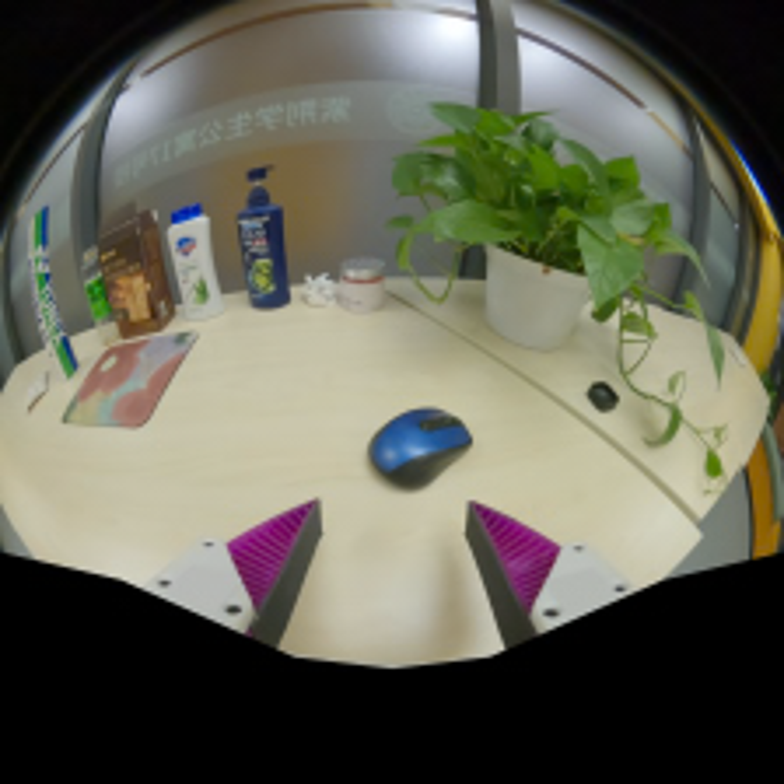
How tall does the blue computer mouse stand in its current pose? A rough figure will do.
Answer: roughly 38 millimetres
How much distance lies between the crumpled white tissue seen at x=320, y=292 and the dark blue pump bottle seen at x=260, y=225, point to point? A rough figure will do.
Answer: roughly 149 millimetres
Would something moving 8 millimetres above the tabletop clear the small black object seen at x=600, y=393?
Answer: no
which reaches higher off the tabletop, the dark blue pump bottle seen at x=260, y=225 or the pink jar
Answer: the dark blue pump bottle
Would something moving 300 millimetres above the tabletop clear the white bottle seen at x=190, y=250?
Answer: yes
